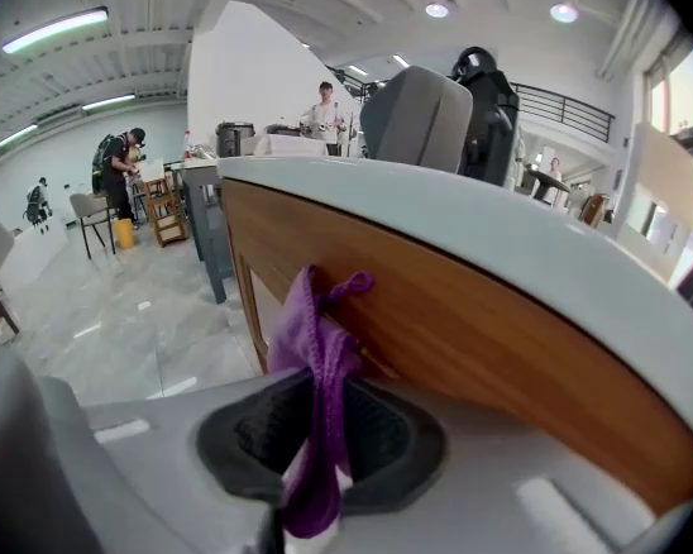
Need depth of pixel (199,311) from the camera.
37.1 inches

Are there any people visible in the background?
Yes, there are.

ok so the purple cloth at (316,387) and pixel (210,305), which one is further away from the camera in this shot
Pixel (210,305)

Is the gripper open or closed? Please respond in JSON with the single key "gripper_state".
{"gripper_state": "closed"}

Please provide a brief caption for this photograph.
A wrist-mounted camera looks out over a wooden-sided counter in a bright, spacious room where several people are at work.

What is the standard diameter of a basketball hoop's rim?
The standard inner diameter of a basketball hoop's rim is 18 inches, or about 46 centimetres.

